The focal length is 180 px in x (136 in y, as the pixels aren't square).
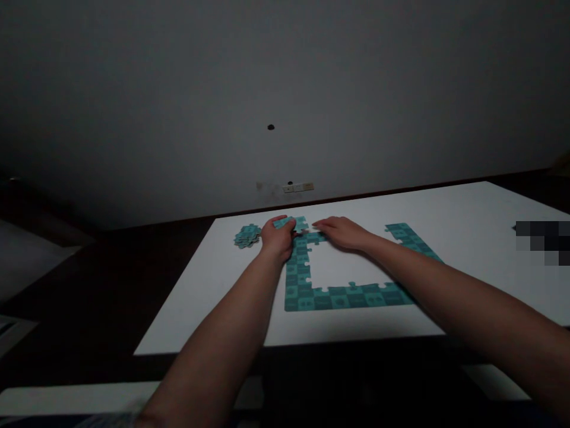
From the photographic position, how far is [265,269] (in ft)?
1.173

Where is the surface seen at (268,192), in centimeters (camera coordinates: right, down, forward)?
(-13.6, -24.8, 158.1)

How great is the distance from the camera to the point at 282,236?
40.7 centimetres

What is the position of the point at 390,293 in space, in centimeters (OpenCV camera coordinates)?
(18.4, 18.2, 31.2)

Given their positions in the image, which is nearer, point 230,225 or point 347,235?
point 347,235

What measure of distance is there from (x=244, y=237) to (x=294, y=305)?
9.63 inches

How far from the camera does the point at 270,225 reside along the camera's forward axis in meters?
0.463

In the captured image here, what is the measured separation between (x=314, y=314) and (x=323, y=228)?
216mm

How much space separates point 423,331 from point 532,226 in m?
0.370

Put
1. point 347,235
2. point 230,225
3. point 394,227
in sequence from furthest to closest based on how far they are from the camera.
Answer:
1. point 230,225
2. point 394,227
3. point 347,235

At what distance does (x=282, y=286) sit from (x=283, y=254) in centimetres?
8.0

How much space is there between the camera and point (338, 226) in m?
0.382

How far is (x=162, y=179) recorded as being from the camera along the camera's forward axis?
64.99 inches

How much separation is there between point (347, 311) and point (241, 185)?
57.48 inches

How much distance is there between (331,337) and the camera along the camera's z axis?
29.5 centimetres

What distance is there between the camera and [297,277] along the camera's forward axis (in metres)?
0.383

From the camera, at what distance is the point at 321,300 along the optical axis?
0.330 metres

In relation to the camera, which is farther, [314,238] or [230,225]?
[230,225]

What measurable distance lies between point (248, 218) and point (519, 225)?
696 mm

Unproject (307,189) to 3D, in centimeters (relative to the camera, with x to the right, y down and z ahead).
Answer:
(19.2, -27.5, 151.8)

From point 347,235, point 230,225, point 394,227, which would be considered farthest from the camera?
point 230,225

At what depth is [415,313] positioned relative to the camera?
0.916 feet
